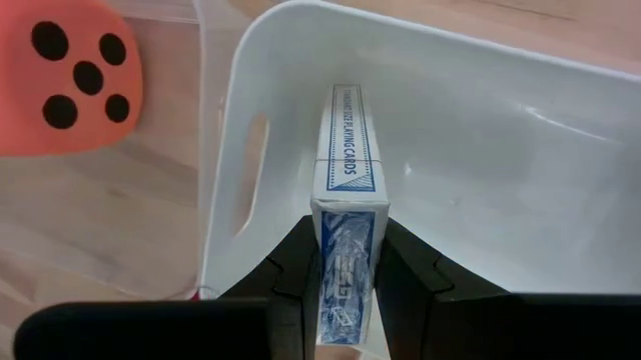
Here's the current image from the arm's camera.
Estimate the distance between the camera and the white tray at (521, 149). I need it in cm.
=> About 15.8 cm.
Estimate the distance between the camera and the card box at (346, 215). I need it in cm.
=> About 7.8 cm.
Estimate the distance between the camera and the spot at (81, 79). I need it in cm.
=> About 17.0 cm.
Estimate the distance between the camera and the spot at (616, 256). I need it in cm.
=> About 15.6 cm.
